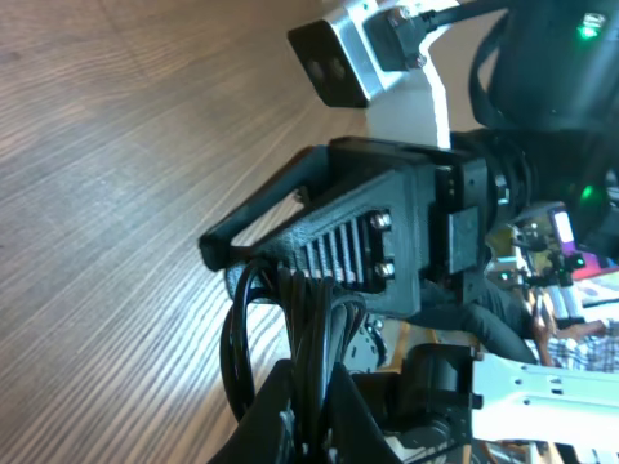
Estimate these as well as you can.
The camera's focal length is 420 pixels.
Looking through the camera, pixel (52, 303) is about 0.261 m away.
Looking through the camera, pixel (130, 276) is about 0.309 m away.
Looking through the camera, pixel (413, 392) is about 0.381 m away.
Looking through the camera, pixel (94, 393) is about 0.269 m away.
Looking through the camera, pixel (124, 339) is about 0.295 m away.
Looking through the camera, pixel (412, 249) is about 0.164 m away.
